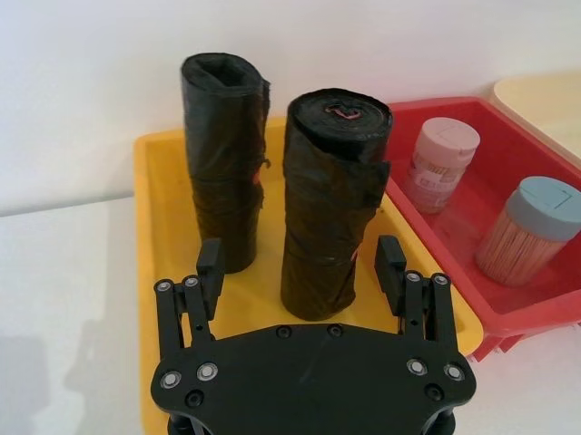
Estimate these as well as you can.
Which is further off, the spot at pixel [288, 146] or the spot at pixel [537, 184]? The spot at pixel [537, 184].
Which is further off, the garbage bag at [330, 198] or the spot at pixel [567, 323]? The spot at pixel [567, 323].
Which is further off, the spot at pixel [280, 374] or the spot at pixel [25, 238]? The spot at pixel [25, 238].
